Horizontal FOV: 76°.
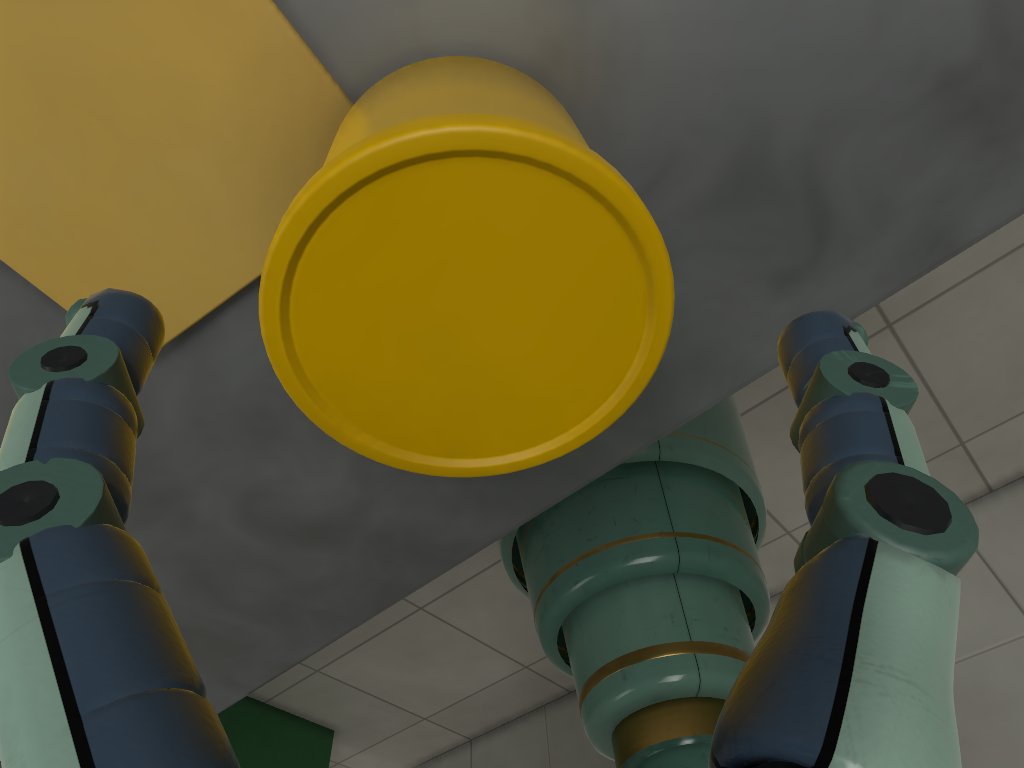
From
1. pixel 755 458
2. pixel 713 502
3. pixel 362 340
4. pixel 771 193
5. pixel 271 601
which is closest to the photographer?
pixel 362 340

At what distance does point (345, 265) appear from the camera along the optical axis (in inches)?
6.01

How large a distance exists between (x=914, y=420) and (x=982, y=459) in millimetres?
228

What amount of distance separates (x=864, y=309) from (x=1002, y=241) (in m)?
1.05

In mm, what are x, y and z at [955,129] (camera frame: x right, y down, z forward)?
(158, -91, 233)

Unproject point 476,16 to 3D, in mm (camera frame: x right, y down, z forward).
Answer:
(-11, -114, 203)

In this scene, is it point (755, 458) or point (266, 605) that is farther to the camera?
point (755, 458)

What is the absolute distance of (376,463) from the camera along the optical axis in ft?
1.04

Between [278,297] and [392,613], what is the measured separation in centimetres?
159.8

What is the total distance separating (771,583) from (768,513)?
274 mm

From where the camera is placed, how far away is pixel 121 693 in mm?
43

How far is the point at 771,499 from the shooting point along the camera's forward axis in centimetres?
143.6

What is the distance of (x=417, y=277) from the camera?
156mm

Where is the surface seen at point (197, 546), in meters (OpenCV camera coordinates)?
(-0.167, 0.086, 0.347)

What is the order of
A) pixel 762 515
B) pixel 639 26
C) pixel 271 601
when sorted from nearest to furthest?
pixel 639 26 < pixel 271 601 < pixel 762 515

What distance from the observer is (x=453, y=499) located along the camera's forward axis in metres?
0.34

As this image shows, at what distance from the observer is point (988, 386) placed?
1269 millimetres

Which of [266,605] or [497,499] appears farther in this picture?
[266,605]

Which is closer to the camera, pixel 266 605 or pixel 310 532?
pixel 310 532

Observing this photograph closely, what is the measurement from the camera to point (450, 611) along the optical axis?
1.63 meters

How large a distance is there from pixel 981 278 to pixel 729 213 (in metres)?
1.14

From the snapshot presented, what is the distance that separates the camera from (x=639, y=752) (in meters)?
0.53

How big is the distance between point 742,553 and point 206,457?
1.603 ft
